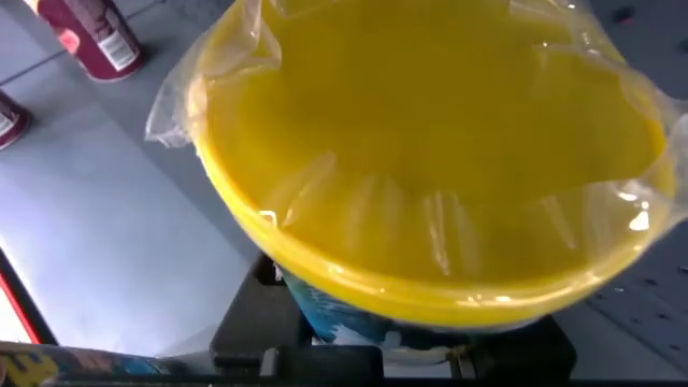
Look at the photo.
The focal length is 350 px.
Compute the norm of the vector from the point at x=43, y=262 to the point at x=153, y=166. Measure in cm. 11.5
Can you estimate how far the point at x=209, y=208 is from the point at x=173, y=350 (cm)? 11.6
how much deeper in the frame is the point at x=209, y=208 than the point at x=173, y=350
Measure in cm. 5.9
Pick the nearer of the point at x=153, y=166 and the point at x=43, y=262. point at x=43, y=262
Which is the closer of the two, the point at x=171, y=354 or the point at x=111, y=203? point at x=171, y=354
Estimate the true distance between the point at x=111, y=203 and the point at x=599, y=360. Measure in cm. 40.5
What depth would a depth sensor at the camera report for the point at x=599, y=360 (cm)? 24.4
